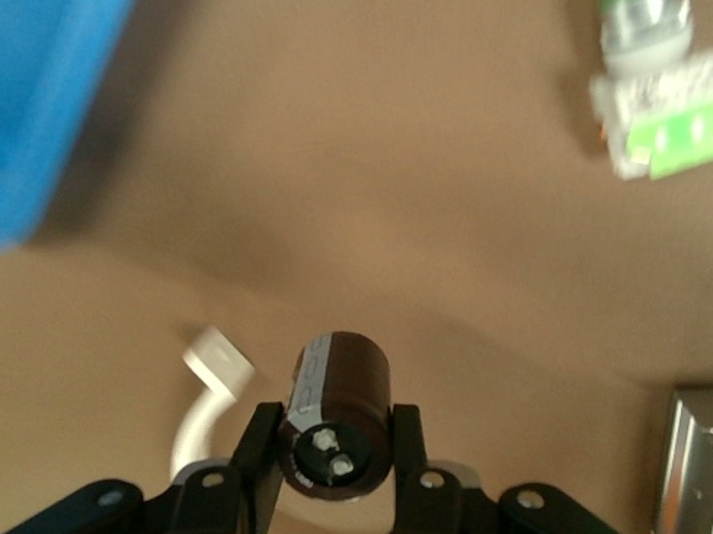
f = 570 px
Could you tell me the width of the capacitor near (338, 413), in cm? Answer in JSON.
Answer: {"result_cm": 2.7}
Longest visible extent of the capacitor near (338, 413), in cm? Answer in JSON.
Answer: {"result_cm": 4.9}
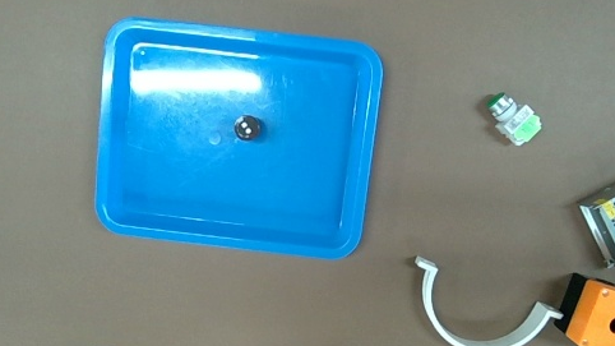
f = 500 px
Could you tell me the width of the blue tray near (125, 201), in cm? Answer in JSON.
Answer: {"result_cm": 33.5}
